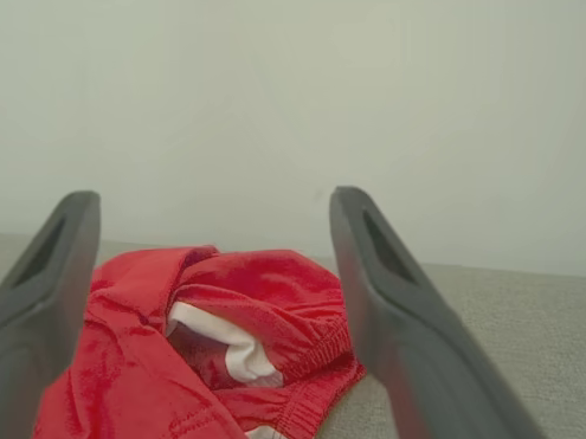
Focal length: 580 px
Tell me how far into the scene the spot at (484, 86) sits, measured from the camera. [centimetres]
56.0 centimetres
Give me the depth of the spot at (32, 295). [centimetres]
8.2 centimetres
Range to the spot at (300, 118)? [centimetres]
60.4 centimetres
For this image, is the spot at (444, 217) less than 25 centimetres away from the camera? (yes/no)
no
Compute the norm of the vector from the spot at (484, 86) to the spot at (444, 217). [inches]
5.3 inches
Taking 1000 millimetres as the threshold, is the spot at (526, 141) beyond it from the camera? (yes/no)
no
